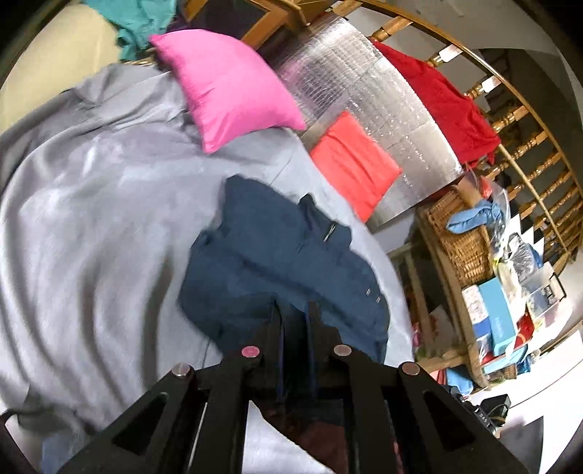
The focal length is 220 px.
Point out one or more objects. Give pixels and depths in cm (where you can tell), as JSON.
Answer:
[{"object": "grey-covered bed", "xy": [91, 204]}, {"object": "orange cushion", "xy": [353, 164], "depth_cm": 87.3}, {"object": "pink pillow", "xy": [226, 84], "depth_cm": 34.5}, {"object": "navy jacket", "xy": [277, 255], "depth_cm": 35.9}]

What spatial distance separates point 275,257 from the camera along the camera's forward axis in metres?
0.35

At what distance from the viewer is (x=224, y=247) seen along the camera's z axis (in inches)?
12.43

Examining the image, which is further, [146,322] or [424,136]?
[424,136]

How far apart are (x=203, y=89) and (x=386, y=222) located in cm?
116.0

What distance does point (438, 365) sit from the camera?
0.68 meters

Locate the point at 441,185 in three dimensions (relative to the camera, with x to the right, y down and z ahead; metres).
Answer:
(0.768, -0.330, 0.927)

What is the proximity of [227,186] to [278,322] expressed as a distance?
350 mm

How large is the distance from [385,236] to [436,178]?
1.579 feet

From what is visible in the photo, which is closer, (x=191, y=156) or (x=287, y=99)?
(x=191, y=156)

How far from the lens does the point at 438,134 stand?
0.79 meters

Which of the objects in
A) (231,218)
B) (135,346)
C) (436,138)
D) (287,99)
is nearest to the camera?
(135,346)

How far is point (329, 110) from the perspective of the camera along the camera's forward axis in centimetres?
86.0

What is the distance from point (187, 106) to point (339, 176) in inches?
24.79

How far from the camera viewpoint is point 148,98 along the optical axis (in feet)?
1.09

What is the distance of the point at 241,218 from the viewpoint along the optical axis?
13.79 inches

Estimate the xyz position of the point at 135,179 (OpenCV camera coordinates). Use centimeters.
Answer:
(-24.3, -10.9, 27.4)

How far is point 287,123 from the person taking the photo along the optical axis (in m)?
0.55
